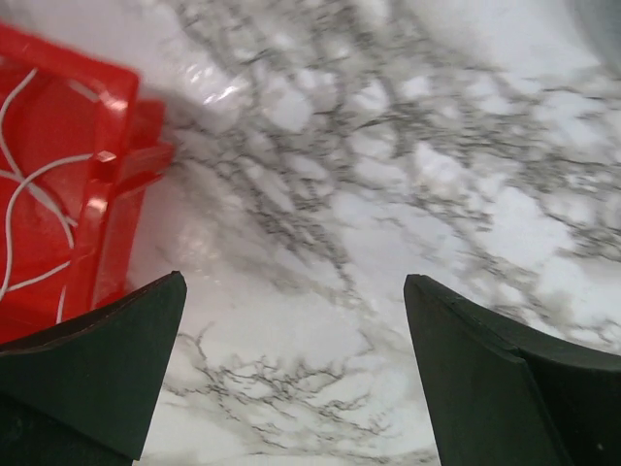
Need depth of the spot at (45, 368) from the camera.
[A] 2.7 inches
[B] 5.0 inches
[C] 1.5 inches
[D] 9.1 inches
[A]
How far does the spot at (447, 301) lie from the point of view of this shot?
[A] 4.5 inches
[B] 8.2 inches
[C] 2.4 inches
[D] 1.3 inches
[A]
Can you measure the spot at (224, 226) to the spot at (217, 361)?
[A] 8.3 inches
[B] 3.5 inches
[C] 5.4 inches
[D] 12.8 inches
[B]
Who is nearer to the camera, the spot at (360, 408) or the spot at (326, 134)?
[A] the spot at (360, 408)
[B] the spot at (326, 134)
[B]
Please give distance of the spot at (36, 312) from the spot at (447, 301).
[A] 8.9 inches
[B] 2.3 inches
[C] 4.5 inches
[A]
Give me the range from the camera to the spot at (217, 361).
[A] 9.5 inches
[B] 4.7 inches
[A]
